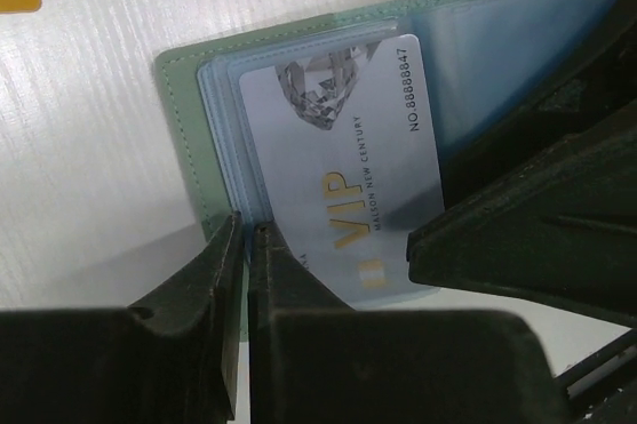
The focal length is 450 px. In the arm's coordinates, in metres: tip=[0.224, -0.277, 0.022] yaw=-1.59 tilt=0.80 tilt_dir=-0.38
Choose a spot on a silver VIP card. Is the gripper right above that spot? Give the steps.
Silver VIP card: at (347, 159)
Spot straight below the gripper: (248, 226)
Gap right in the picture ≈ 0.028 m
Gap up in the picture ≈ 0.025 m
Picture right, in the arm's axes = (cos(yaw), sin(yaw)) = (cos(-1.59), sin(-1.59)) = (-0.019, -1.000)
Picture up, in the arm's axes = (-sin(yaw), cos(yaw)) = (1.000, -0.019)
Move = gap right * picture right + gap up * picture up = 0.028 * (-0.019, -1.000) + 0.025 * (1.000, -0.019) = (0.024, -0.028) m
Target = tip + move = (0.224, -0.277) + (0.024, -0.028) = (0.248, -0.305) m
Length of the move = sqrt(0.024^2 + (-0.028)^2) = 0.037 m
Lined up (within 0.02 m)? 0.037 >= 0.02, so no
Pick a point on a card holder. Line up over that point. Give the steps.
Card holder: at (178, 125)
Spot straight below the gripper: (248, 226)
Gap right in the picture ≈ -0.024 m
Gap up in the picture ≈ 0.036 m
Picture right, in the arm's axes = (cos(yaw), sin(yaw)) = (cos(-1.59), sin(-1.59)) = (-0.019, -1.000)
Picture up, in the arm's axes = (-sin(yaw), cos(yaw)) = (1.000, -0.019)
Move = gap right * picture right + gap up * picture up = -0.024 * (-0.019, -1.000) + 0.036 * (1.000, -0.019) = (0.036, 0.023) m
Target = tip + move = (0.224, -0.277) + (0.036, 0.023) = (0.260, -0.254) m
Length of the move = sqrt(0.036^2 + 0.023^2) = 0.043 m
Already lined up (within 0.02 m)? 0.043 >= 0.02, so no
